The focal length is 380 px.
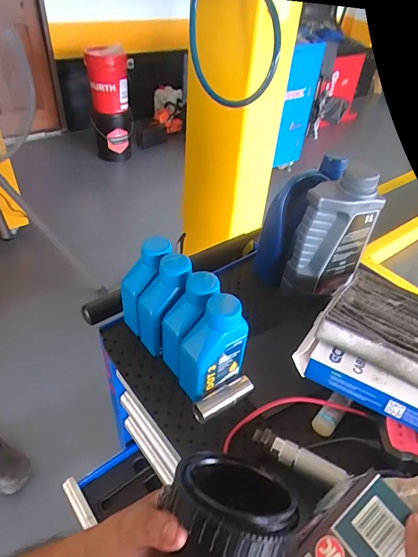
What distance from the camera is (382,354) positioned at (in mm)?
462

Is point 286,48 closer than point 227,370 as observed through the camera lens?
No

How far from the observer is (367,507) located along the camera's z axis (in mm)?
297

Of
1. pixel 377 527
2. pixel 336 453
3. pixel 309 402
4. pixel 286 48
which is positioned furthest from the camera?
pixel 286 48

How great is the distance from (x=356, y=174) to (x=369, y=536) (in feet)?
1.466

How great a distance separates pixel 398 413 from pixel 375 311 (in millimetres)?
151

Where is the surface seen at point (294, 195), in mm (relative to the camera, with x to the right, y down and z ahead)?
(134, -130, 604)

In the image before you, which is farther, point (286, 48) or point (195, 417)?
point (286, 48)

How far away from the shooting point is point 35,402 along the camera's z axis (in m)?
1.528

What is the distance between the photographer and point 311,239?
0.581m

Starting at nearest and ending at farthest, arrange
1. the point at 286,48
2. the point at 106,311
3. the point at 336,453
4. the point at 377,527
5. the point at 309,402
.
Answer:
the point at 377,527 < the point at 336,453 < the point at 309,402 < the point at 106,311 < the point at 286,48

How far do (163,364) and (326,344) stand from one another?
225mm

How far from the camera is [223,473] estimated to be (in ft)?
1.060

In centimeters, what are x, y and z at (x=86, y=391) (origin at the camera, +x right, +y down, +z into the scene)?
(-49.6, 45.9, 156.9)

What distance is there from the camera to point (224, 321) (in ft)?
1.406

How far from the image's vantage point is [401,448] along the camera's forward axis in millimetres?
411

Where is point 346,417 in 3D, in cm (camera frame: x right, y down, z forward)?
(16.9, 17.1, 47.2)

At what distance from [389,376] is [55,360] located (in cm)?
147.4

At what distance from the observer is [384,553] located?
282 mm

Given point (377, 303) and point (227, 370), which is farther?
point (377, 303)

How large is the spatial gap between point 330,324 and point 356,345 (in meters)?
0.039

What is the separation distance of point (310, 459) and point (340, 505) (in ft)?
0.395

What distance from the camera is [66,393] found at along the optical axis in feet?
5.137
